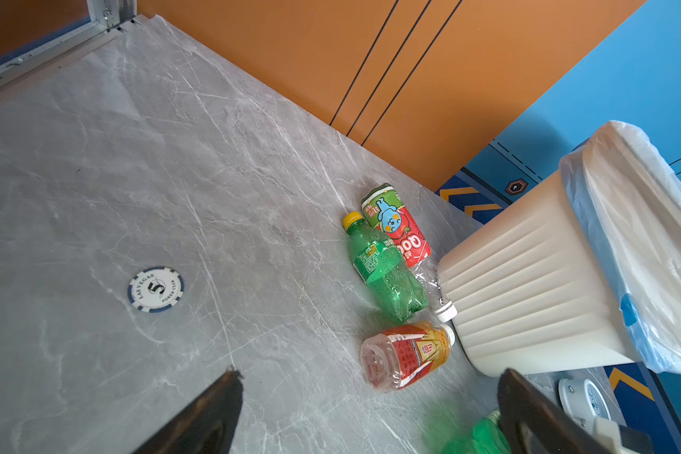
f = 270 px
Q: A graduated filter darkens the photo progressively toward its top edge. Which of the white cap at pixel (445, 313) or the yellow cap at pixel (355, 215) gets darkened more?
A: the yellow cap
Q: If the two vertical halves of the frame changed places, would the white cap at pixel (445, 313) be found to the left of the centre line?
A: yes
Q: Is it true that the white cap at pixel (445, 313) is anywhere but the right half of the image?
A: no
